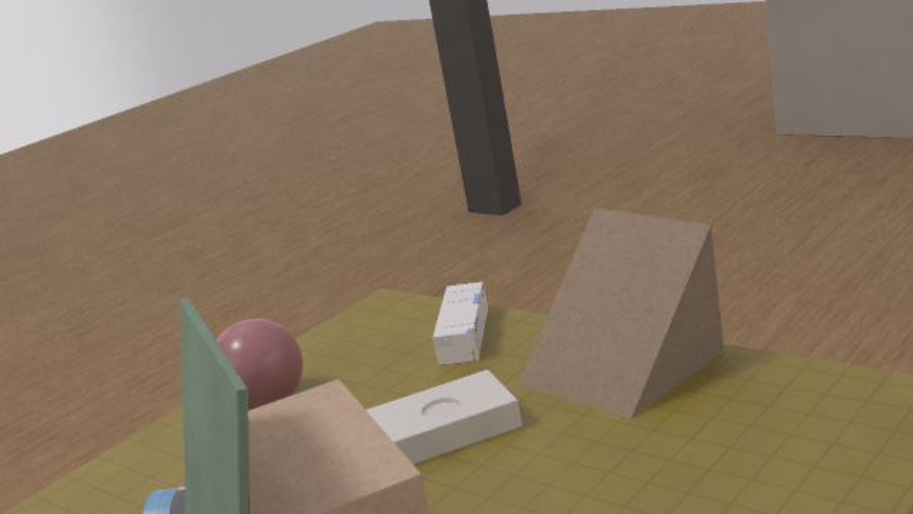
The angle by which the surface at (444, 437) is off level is 90°.
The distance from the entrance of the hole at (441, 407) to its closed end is 3 millimeters.
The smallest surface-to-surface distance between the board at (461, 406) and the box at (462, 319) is 55 millimeters.
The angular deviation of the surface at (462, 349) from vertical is 0°.
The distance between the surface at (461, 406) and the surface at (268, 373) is 144 millimeters.
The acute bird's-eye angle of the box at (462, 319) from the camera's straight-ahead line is 10°.
